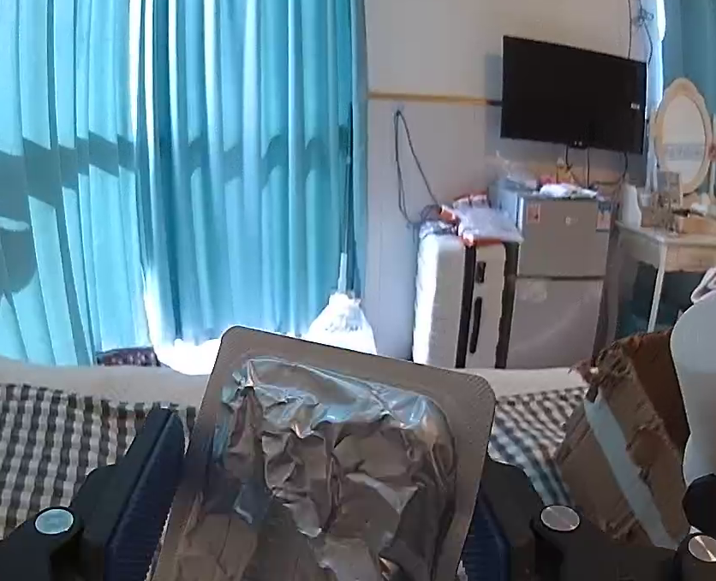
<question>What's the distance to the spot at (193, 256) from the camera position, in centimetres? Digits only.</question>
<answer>228.0</answer>
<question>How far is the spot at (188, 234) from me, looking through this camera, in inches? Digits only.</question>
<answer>88.5</answer>
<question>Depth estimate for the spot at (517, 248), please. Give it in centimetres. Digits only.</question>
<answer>187.9</answer>
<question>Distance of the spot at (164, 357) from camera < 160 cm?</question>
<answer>No</answer>
